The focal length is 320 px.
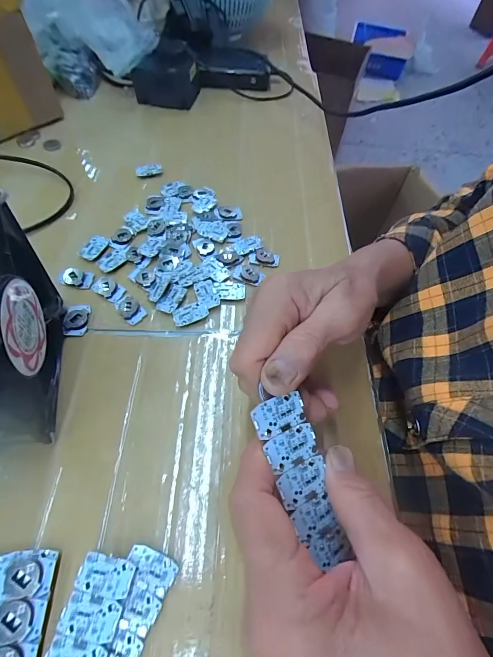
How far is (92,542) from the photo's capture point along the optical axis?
194mm

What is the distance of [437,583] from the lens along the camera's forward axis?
0.368 ft

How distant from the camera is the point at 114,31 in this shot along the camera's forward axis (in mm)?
421

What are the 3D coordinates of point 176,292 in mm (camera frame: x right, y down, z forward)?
(-62, -32, 292)

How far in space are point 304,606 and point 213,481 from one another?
123mm

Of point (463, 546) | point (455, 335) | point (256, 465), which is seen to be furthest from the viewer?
point (455, 335)

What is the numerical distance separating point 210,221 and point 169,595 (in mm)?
305

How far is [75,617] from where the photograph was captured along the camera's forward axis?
170 millimetres

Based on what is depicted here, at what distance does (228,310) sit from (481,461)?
20.6 cm

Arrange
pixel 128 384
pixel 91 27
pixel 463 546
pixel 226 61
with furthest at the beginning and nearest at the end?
1. pixel 226 61
2. pixel 91 27
3. pixel 128 384
4. pixel 463 546

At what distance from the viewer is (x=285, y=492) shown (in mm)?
157

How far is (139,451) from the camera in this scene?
22.5 centimetres

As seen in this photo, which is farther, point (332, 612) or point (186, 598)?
point (186, 598)

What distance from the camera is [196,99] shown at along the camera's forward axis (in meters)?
0.46

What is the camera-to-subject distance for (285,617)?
0.335 ft

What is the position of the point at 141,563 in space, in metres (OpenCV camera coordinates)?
(-0.061, 0.137, 0.187)

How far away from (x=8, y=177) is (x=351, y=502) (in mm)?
461

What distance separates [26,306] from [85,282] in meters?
0.09

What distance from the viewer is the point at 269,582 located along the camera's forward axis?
0.366 feet

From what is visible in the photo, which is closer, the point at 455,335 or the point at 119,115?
the point at 455,335

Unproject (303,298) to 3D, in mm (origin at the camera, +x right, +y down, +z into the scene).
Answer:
(33, -17, 184)

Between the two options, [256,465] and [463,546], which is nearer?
[256,465]

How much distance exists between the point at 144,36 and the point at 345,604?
57.9cm
